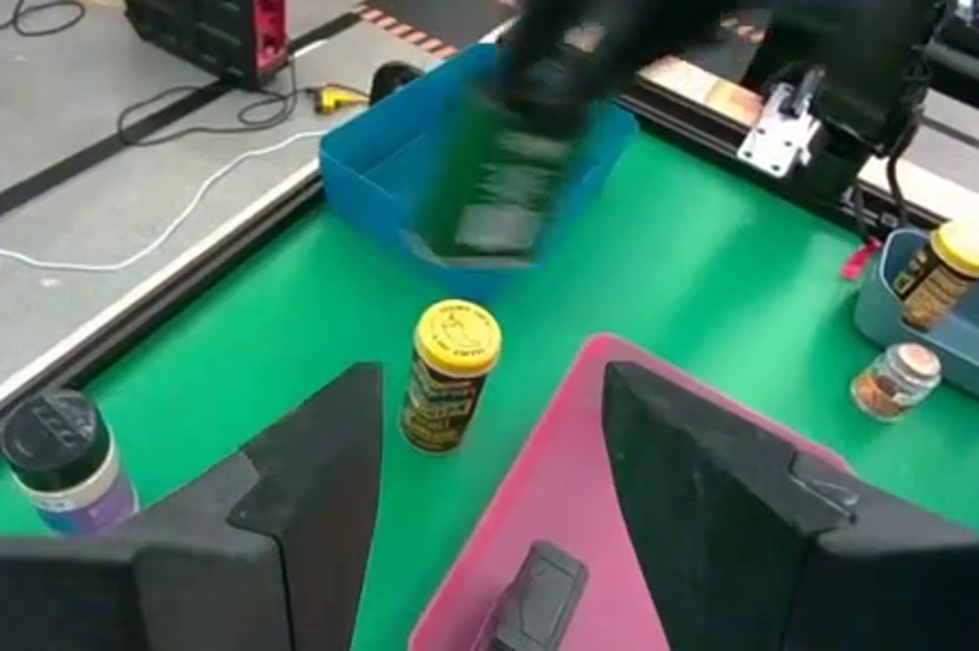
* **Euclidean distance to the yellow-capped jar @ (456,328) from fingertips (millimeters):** 304
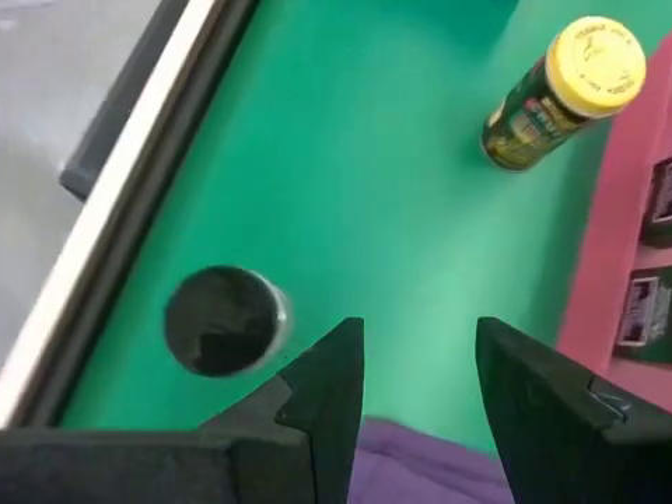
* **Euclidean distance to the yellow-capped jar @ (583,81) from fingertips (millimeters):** 175
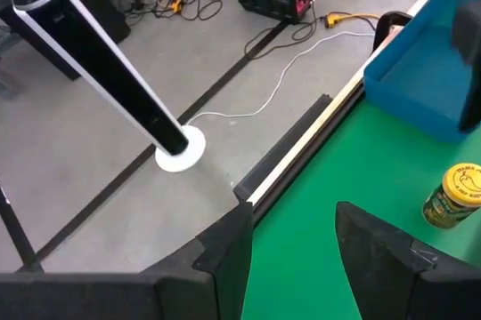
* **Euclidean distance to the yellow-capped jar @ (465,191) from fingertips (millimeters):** 284
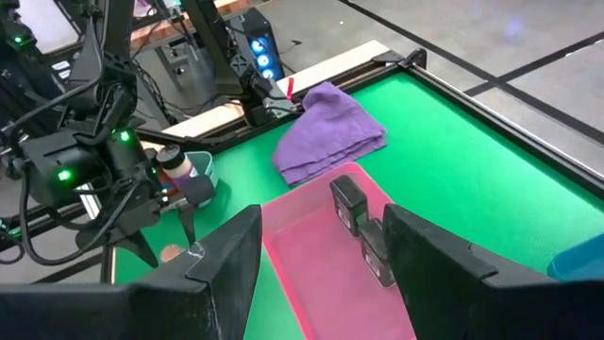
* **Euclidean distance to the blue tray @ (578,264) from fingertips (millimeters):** 426
